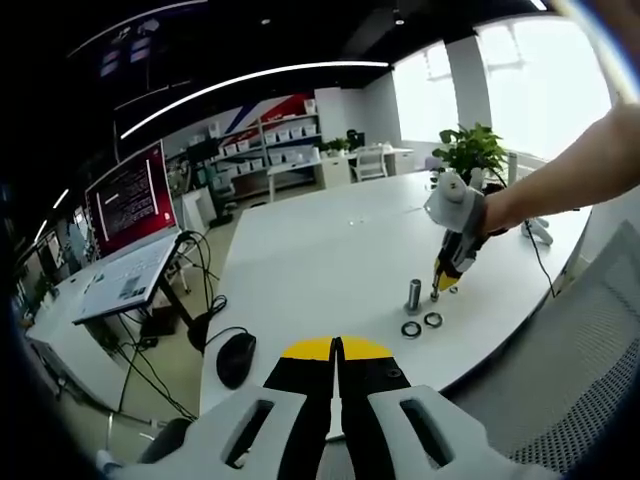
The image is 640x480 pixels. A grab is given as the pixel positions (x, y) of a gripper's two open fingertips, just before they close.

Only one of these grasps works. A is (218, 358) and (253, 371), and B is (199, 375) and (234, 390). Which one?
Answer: A

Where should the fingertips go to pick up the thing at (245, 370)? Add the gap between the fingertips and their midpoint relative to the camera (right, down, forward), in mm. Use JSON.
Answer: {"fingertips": [[215, 365], [254, 374]], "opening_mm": 86, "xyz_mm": [-169, 214, 282]}

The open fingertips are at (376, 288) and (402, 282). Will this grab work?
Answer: No

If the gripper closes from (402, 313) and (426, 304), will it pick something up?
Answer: No

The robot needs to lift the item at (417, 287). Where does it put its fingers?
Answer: [[404, 289], [425, 301]]

